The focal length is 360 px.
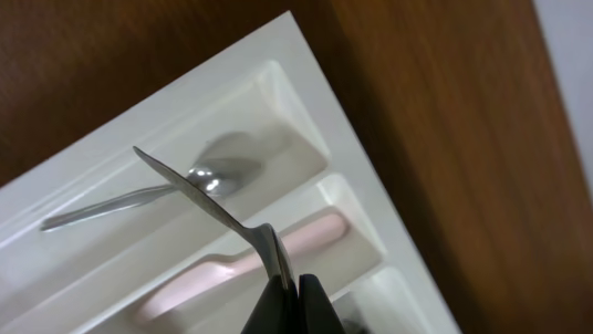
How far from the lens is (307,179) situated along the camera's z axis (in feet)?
0.769

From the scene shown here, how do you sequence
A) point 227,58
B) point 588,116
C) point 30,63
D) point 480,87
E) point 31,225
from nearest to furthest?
point 227,58
point 30,63
point 31,225
point 480,87
point 588,116

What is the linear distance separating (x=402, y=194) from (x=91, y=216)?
0.234m

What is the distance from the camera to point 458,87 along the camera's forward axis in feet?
0.938

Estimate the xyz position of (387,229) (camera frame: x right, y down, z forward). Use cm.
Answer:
(6.3, 4.3, 24.7)

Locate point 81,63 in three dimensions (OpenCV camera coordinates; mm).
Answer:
(-136, -65, 226)

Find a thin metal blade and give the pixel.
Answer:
(200, 196)

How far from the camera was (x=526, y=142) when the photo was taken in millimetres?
318

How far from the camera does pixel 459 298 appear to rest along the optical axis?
0.338 metres

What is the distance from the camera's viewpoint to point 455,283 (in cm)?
33.1

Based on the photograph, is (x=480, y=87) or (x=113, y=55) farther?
(x=480, y=87)

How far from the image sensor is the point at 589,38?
0.271m

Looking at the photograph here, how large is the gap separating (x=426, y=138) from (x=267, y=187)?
0.134 metres

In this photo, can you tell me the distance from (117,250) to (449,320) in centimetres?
25.6

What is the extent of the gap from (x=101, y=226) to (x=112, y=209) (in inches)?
0.57

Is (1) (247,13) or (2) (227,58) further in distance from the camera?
(1) (247,13)

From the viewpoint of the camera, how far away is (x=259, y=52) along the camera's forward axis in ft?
0.659

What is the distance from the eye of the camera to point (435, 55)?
27.5 centimetres
